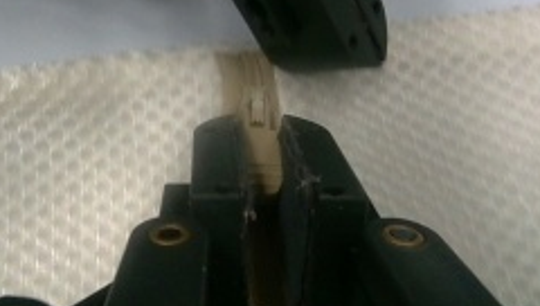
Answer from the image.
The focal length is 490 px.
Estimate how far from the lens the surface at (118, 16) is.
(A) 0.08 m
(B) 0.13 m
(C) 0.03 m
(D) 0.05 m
B

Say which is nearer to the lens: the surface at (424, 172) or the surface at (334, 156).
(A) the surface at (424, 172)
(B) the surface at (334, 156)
B

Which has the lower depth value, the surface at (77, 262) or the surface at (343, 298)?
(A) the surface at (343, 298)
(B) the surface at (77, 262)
A

